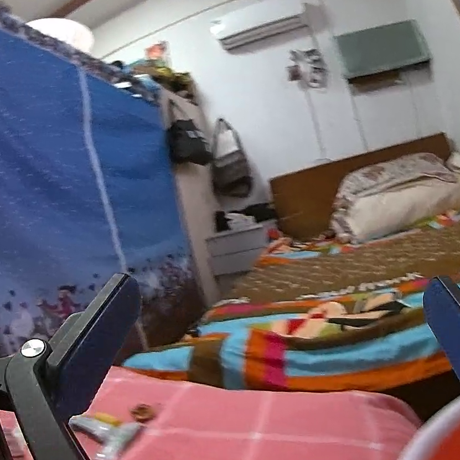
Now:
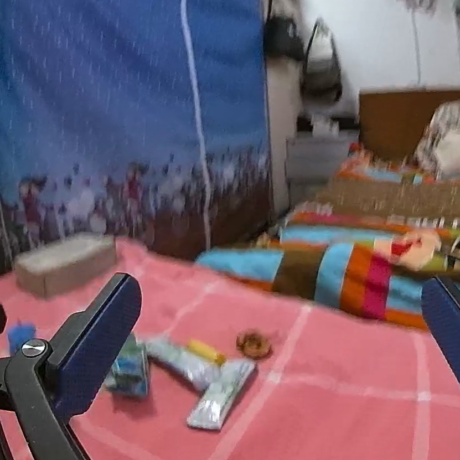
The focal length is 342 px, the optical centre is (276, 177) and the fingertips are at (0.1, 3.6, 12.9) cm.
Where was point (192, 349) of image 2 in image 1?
[99, 417]
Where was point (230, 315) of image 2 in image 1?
[128, 395]
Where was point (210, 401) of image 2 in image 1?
[108, 446]
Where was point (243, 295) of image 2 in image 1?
[141, 381]
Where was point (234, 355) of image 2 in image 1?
[128, 420]
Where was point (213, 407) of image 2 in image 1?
[110, 450]
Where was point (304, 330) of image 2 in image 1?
[180, 400]
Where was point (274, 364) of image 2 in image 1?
[155, 423]
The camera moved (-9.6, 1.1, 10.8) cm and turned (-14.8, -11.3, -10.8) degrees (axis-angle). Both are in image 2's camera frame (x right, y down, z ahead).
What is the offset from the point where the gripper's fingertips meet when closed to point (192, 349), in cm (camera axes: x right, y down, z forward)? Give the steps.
In image 1: (99, 417)
Lens distortion: too large to triangulate
Depth ~ 22.0 cm
Right of the camera ~ -6.1 cm
Down from the camera ~ 12.4 cm
From the fingertips = (right, down, depth) - fingertips = (-6.1, 12.4, 22.0) - (0.1, 3.6, 12.9) = (-6.2, 8.8, 9.1) cm
Between the fingers? no
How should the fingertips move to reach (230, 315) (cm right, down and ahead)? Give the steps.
In image 1: (128, 395)
Lens distortion: too large to triangulate
Depth ~ 28.4 cm
Right of the camera ~ -4.1 cm
Down from the camera ~ 12.2 cm
From the fingertips = (right, down, depth) - fingertips = (-4.1, 12.2, 28.4) - (0.1, 3.6, 12.9) = (-4.2, 8.6, 15.5) cm
Between the fingers? no
